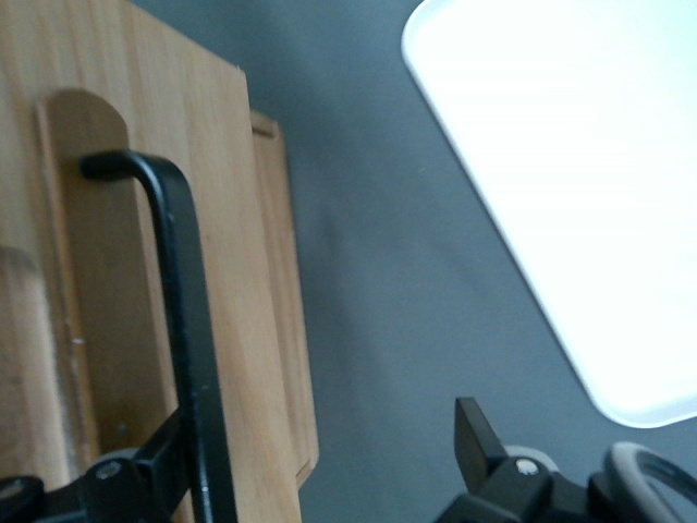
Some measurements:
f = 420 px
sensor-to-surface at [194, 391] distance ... 5 in
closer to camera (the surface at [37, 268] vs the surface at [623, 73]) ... the surface at [37, 268]
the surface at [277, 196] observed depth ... 15 in
